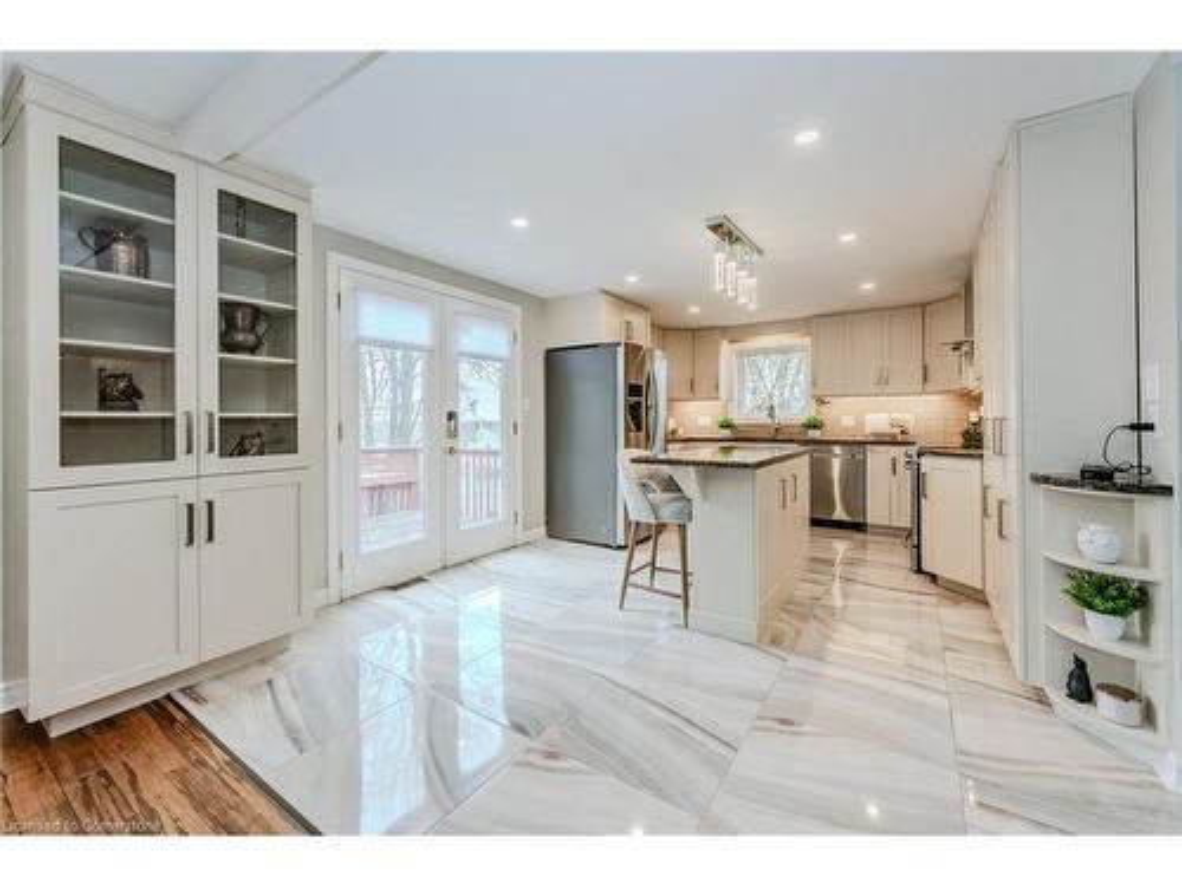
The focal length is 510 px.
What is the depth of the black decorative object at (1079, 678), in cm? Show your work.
Opposite edges: (1078, 654), (1078, 703)
Real span ≈ 18.8 cm
Apparent span = 703 - 654 = 49 px
Depth = focal length · real span / apparent span = 510 · 18.8 / 49 = 195.7 cm
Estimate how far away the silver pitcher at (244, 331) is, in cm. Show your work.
Opposite edges: (244, 303), (244, 354)
Real span ≈ 25.3 cm
Apparent span = 354 - 303 = 51 px
Depth = focal length · real span / apparent span = 510 · 25.3 / 51 = 253.0 cm
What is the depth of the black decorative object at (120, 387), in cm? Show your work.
Opposite edges: (97, 393), (143, 393)
Real span ≈ 19.7 cm
Apparent span = 143 - 97 = 46 px
Depth = focal length · real span / apparent span = 510 · 19.7 / 46 = 218.4 cm
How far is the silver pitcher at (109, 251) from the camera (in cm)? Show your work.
Opposite edges: (80, 261), (150, 260)
Real span ≈ 29.3 cm
Apparent span = √((150 - 80)² + (261 - 260)²) = 70 px
Depth = focal length · real span / apparent span = 510 · 29.3 / 70 = 213.5 cm
